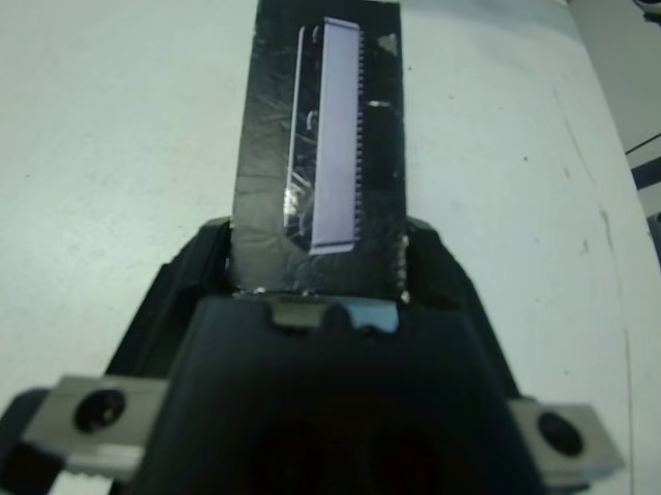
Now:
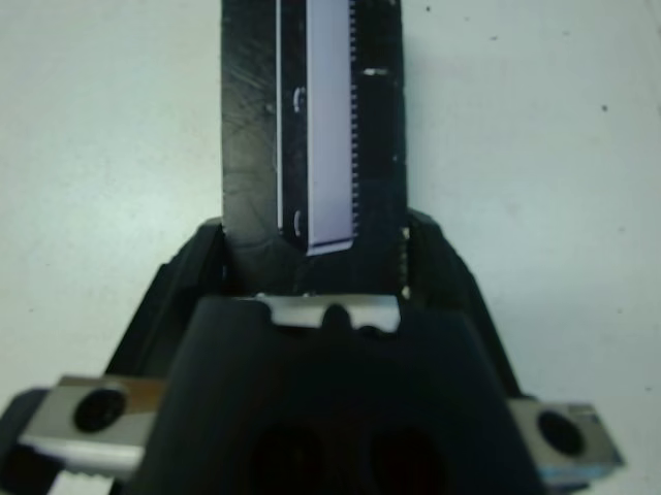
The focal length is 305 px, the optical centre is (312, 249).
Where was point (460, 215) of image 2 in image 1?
[417, 203]
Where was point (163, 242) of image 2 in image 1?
[186, 157]
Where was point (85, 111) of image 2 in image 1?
[154, 59]
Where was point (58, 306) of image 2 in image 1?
[76, 178]
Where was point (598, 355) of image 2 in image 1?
[518, 334]
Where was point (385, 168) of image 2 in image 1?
moved
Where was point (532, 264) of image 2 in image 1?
[467, 251]
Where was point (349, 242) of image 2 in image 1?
moved
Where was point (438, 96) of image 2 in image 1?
[410, 127]
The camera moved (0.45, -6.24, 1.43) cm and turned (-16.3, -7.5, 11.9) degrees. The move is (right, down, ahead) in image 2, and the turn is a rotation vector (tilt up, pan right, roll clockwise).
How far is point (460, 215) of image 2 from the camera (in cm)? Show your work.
In image 1: (417, 203)
Lens distortion: small
With the camera's turn undone = (417, 203) rotated by (16.3, 7.5, -11.9) degrees = (454, 72)
Disparity in y = 72 - 215 = -143 px
Pixels from centre = 72 - 249 = -177 px
Depth = (focal length · move down - pixels from centre · move ahead) / disparity = (305 · (-6.24) - (-177) · 1.43) / (-143) = (-1903.2 - (-253.11)) / (-143) = -1650.09 / (-143) = 11.5 cm
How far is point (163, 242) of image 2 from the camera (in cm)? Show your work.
In image 1: (186, 157)
Lens distortion: small
With the camera's turn undone = (186, 157) rotated by (16.3, 7.5, -11.9) degrees = (192, 87)
Disparity in y = 87 - 242 = -155 px
Pixels from centre = 87 - 249 = -162 px
Depth = (focal length · move down - pixels from centre · move ahead) / disparity = (305 · (-6.24) - (-162) · 1.43) / (-155) = (-1903.2 - (-231.66)) / (-155) = -1671.54 / (-155) = 10.8 cm
